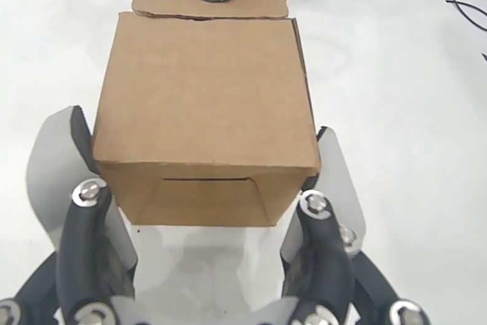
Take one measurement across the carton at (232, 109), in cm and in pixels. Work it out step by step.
True span ≈ 7.9 cm
Endpoints: (98, 107), (312, 111)
Apparent span = √((312 - 98)² + (111 - 107)²) = 214 px
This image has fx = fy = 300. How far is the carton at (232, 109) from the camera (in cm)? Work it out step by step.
Distance from the camera = focal length × true span / apparent span = 300 × 7.9 / 214 = 11.1 cm
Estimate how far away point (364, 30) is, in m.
0.265
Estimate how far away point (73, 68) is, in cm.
21.9
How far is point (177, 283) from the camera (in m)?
0.148
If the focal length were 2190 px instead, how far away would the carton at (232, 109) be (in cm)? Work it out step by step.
Distance from the camera = focal length × true span / apparent span = 2190 × 7.9 / 214 = 80.8 cm
